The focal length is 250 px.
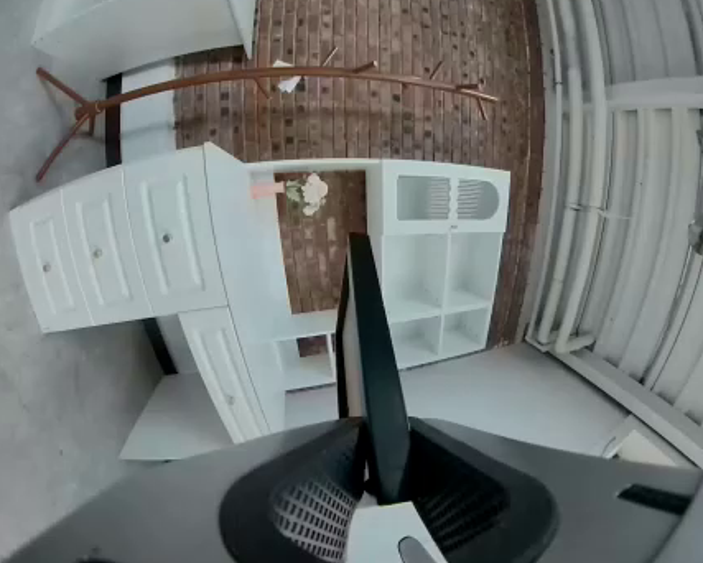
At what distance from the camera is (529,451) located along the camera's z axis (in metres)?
0.06

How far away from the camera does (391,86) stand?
1.14 meters

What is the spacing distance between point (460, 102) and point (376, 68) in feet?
1.73

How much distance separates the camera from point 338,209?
4.252 feet

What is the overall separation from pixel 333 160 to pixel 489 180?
29.00 inches

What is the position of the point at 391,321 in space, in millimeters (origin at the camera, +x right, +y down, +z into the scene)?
(190, 197, 1182)

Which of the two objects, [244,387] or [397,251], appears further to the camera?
[397,251]

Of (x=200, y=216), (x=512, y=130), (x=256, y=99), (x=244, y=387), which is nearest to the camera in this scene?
(x=200, y=216)

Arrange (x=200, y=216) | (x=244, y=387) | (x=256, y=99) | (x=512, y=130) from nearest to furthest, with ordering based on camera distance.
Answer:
1. (x=200, y=216)
2. (x=244, y=387)
3. (x=256, y=99)
4. (x=512, y=130)

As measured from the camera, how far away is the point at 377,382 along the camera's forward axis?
0.345 ft

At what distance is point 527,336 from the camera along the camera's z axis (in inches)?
66.03

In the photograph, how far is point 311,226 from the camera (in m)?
1.30

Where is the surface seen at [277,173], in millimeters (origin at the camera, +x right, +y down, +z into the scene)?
(-372, -533, 1177)

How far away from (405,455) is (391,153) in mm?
1406

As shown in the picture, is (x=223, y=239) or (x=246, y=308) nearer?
(x=223, y=239)

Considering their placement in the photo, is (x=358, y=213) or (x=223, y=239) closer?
(x=223, y=239)

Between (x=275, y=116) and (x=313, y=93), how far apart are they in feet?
0.73

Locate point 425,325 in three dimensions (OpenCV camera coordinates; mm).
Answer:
(445, 264, 1438)

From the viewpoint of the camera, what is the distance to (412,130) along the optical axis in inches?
48.41

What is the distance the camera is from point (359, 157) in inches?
48.63

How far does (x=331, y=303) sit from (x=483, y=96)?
1281 millimetres

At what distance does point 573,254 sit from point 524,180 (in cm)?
62.8

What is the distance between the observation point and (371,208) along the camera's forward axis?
116.4cm
